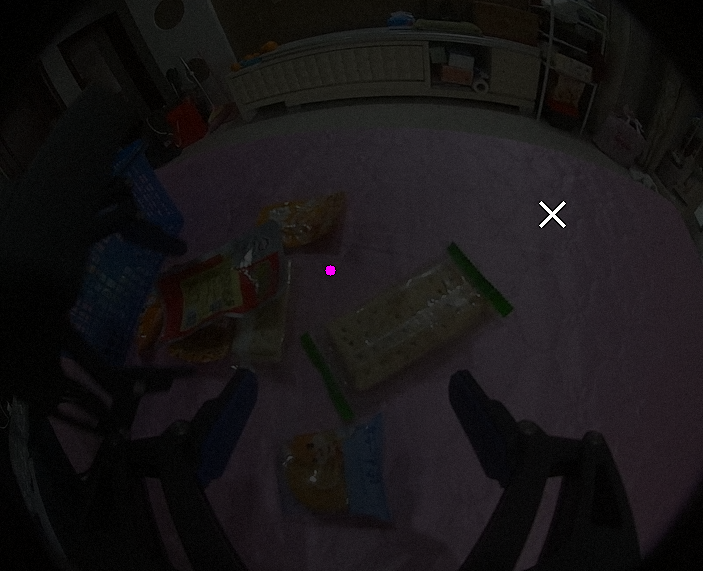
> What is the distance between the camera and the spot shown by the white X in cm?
I'd estimate 16.7 centimetres.
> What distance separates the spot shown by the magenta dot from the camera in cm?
It's 18.5 centimetres away.
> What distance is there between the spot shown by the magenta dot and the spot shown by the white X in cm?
Around 18.6 centimetres.
